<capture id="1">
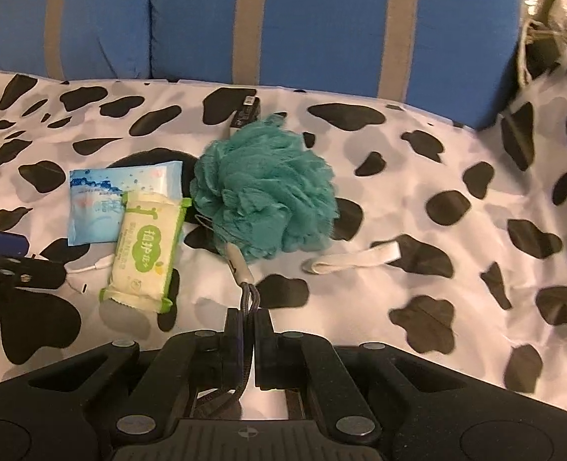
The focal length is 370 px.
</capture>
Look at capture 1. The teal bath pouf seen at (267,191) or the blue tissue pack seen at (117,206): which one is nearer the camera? It looks like the teal bath pouf is nearer.
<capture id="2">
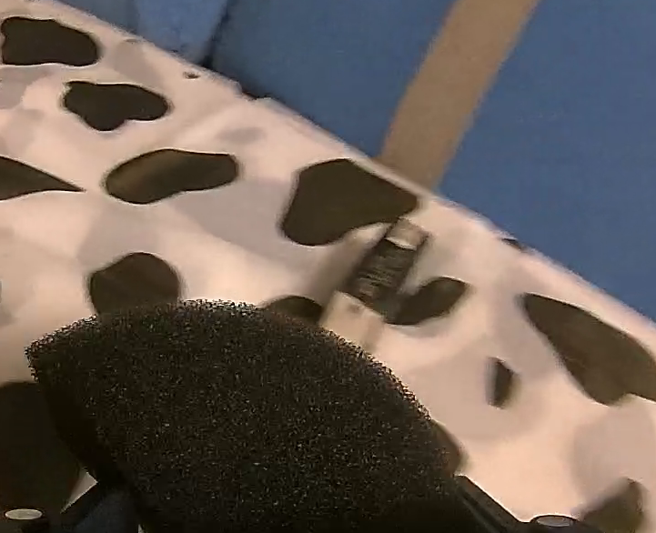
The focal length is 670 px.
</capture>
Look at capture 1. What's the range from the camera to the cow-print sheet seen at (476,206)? Roughly 0.394 meters.
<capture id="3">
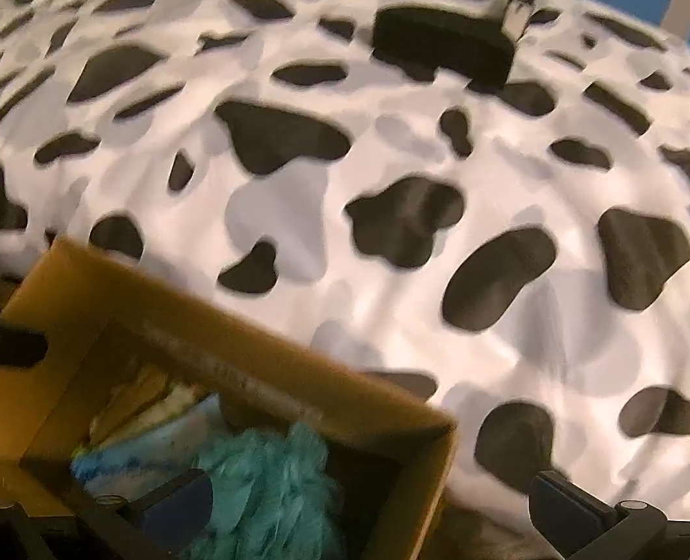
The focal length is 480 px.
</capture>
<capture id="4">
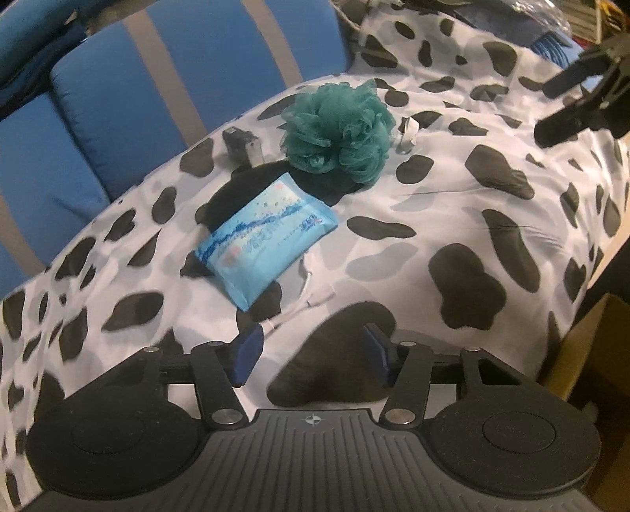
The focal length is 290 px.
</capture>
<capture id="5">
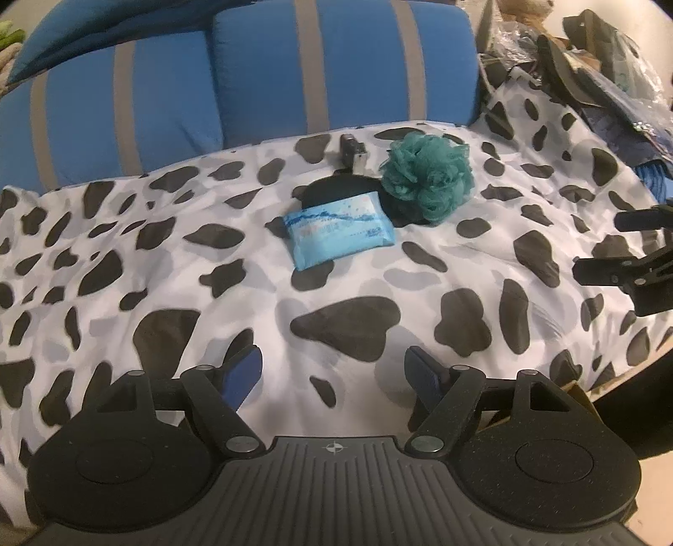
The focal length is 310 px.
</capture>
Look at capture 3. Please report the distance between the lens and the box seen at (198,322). It's roughly 0.253 meters from the lens.
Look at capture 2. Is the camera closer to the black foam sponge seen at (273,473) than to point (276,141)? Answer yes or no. yes
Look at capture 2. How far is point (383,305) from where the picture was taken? 0.325 meters or so.
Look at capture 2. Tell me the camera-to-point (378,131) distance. I'd estimate 0.453 meters.
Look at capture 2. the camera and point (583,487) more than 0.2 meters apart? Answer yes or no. yes
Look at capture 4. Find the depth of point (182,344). 0.227 meters from the camera.
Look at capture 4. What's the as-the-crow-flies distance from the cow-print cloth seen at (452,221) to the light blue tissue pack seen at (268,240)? They're about 0.172 meters apart.
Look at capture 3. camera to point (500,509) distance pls Point (500,509) sits about 0.276 meters away.
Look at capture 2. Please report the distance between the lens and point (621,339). Around 0.392 meters.
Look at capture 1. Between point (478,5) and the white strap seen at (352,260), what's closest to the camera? The white strap seen at (352,260).
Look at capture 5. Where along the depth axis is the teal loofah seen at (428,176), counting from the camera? 0.369 meters from the camera.
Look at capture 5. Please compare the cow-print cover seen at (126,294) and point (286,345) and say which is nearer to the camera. Point (286,345) sits closer.
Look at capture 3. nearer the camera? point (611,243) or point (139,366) Closer: point (611,243)
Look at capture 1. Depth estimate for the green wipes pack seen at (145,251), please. About 0.307 meters.
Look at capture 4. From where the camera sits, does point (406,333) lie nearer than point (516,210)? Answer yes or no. yes
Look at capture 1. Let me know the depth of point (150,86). Approximately 0.571 meters.
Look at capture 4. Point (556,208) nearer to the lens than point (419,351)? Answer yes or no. no
